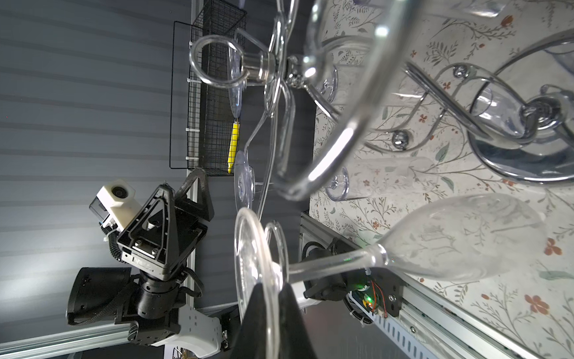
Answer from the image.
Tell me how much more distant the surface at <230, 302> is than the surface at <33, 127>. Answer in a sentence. The range offset of the surface at <230, 302> beyond the surface at <33, 127> is 25.7 cm.
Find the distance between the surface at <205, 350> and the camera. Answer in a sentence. The range from the camera to the surface at <205, 350> is 46.3 cm.
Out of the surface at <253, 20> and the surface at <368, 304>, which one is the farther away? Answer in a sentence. For the surface at <253, 20> versus the surface at <368, 304>, the deeper object is the surface at <253, 20>.
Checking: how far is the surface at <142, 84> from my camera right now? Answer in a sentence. The range from the camera to the surface at <142, 84> is 55.7 cm.
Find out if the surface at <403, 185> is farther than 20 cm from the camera yes
